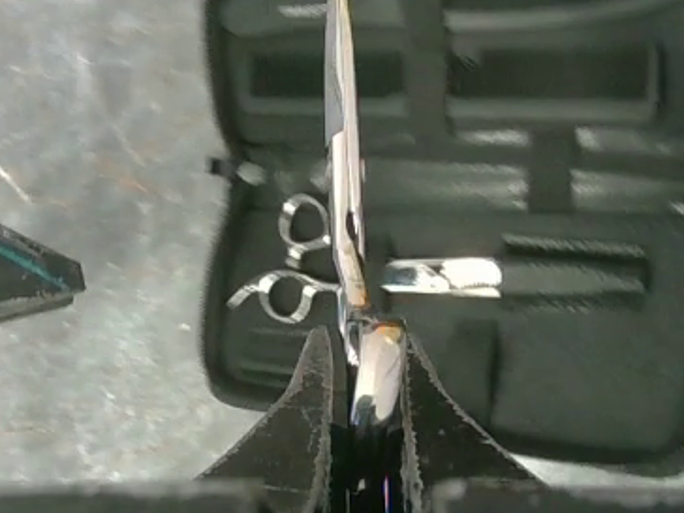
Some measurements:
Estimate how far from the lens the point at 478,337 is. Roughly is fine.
The distance between the lens and the point at 478,337 is 0.29 metres.
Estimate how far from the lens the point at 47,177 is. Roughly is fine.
The distance between the lens and the point at 47,177 is 0.44 metres.
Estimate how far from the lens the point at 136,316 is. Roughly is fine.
The distance between the lens and the point at 136,316 is 0.39 metres.
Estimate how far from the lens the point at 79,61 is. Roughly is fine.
The distance between the lens and the point at 79,61 is 0.43 metres.
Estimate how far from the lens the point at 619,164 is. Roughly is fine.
The distance between the lens and the point at 619,164 is 0.27 metres.
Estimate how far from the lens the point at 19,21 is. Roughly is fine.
The distance between the lens and the point at 19,21 is 0.46 metres.
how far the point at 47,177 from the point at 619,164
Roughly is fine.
The distance separating the point at 47,177 and the point at 619,164 is roughly 0.32 metres.
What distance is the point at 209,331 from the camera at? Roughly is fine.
From the viewpoint of this photo, the point at 209,331 is 0.35 metres away.
